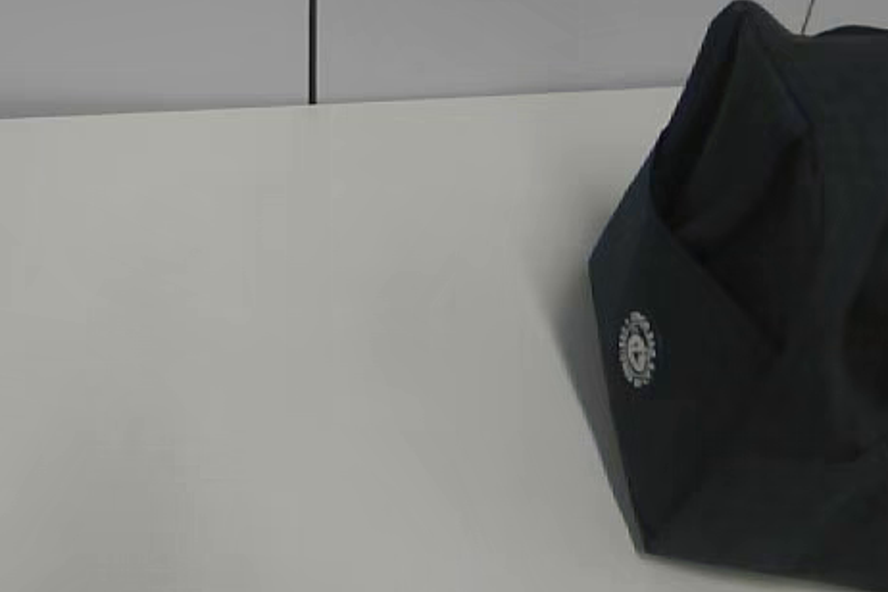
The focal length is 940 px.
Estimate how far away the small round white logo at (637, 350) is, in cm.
41.4
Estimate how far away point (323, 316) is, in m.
0.52
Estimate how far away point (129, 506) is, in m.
0.42
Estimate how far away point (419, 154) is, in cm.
65.0
